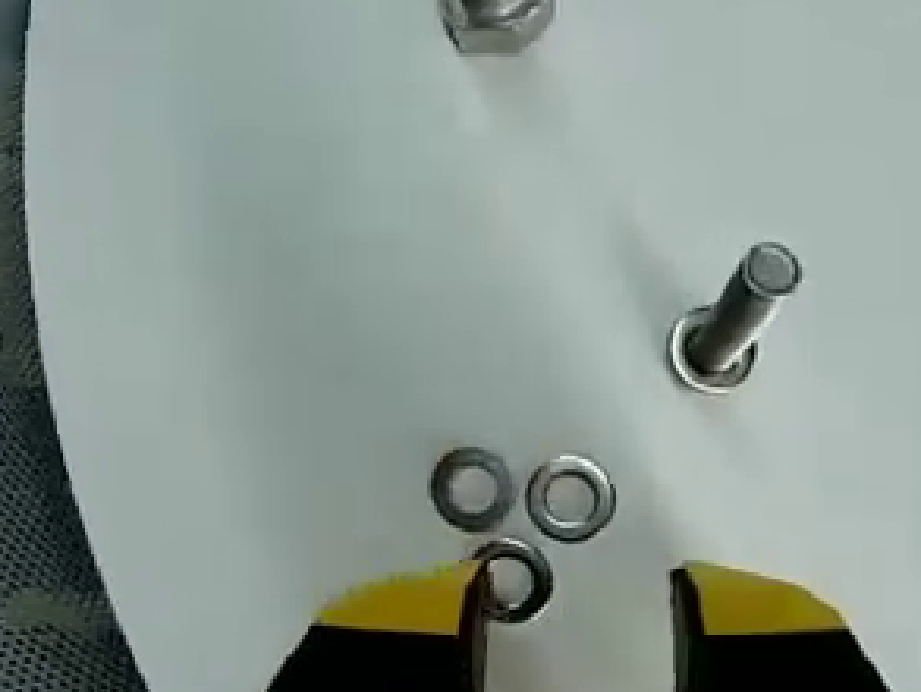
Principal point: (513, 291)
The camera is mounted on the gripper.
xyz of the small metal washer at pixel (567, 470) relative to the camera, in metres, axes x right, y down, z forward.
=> (0.003, 0.041, 0.143)
